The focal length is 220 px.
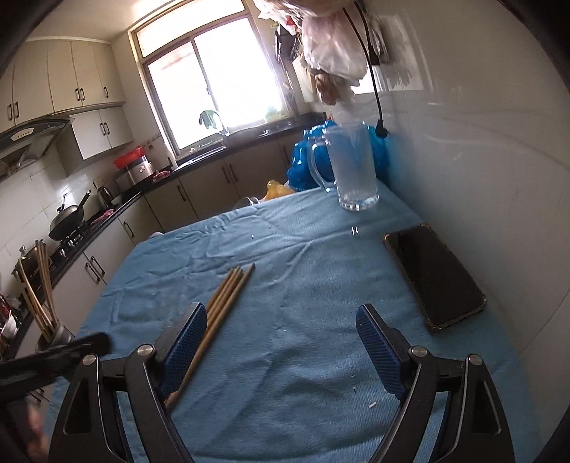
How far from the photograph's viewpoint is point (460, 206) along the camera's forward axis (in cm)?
30.1

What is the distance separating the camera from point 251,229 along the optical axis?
43.0 cm

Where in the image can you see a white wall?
(480,160)

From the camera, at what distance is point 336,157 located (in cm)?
34.8

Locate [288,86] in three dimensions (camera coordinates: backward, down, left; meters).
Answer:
(-1.396, -1.269, -0.055)

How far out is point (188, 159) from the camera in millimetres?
1761

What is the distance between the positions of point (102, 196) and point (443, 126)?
2146mm

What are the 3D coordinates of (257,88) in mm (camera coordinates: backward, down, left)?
(-1558, -1385, 212)

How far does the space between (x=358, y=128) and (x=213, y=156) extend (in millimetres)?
1227

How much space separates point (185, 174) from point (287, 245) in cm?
132.2

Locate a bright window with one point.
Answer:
(213, 85)

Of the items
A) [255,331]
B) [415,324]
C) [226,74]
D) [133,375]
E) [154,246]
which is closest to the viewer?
[133,375]

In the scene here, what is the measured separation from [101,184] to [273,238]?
2025 mm

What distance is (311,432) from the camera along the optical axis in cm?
12.7

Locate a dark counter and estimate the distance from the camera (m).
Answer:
(221, 150), 1.335 m

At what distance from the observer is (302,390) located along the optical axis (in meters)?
0.163

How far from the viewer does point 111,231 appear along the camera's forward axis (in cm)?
105.9

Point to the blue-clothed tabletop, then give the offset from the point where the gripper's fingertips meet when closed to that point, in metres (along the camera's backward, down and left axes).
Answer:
(303, 285), offset (-0.142, 0.012, -0.027)

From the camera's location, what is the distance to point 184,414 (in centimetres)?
15.8

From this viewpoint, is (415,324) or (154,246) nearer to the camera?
(415,324)
